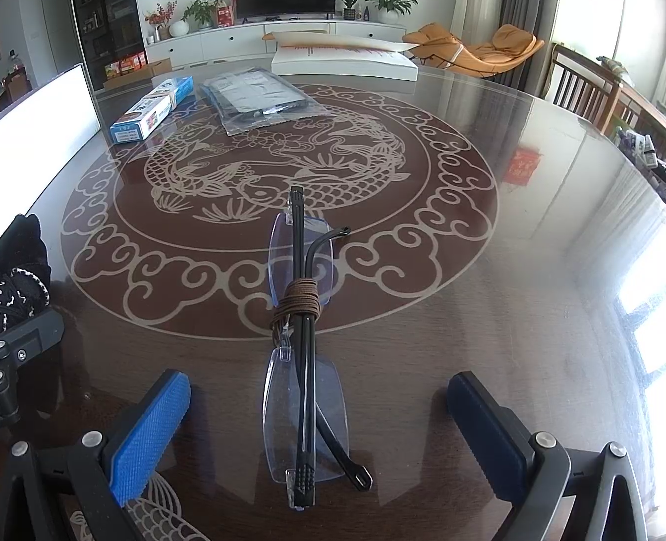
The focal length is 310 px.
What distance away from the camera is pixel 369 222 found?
0.569ft

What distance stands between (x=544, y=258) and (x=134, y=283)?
0.249m

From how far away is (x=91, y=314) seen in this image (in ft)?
0.413

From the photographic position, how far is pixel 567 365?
0.393 ft

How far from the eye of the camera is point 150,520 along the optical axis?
71 mm

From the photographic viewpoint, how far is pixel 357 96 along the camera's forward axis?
311 millimetres

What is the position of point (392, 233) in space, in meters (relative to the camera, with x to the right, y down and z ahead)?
(0.033, -0.021, 0.169)

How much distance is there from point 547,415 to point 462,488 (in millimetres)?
55

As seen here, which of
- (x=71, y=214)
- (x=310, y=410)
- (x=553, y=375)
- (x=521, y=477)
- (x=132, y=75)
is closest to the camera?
(x=521, y=477)

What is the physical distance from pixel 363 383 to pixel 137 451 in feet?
0.284

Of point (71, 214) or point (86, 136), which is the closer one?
point (71, 214)

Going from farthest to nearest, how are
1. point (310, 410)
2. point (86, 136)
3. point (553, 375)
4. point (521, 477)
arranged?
point (86, 136), point (553, 375), point (310, 410), point (521, 477)

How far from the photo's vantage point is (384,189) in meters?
0.194

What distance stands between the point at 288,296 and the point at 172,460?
8.2cm

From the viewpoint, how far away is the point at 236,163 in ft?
0.688

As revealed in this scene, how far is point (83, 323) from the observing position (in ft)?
0.401

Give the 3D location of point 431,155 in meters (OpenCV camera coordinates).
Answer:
(0.081, -0.095, 0.230)

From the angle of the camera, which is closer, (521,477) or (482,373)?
(521,477)

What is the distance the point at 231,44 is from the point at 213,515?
9.989 ft

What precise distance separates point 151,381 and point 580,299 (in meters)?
0.242

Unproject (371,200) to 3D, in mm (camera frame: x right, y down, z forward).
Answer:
(24, -44, 187)

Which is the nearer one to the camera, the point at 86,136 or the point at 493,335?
the point at 493,335

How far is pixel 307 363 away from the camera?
97 mm
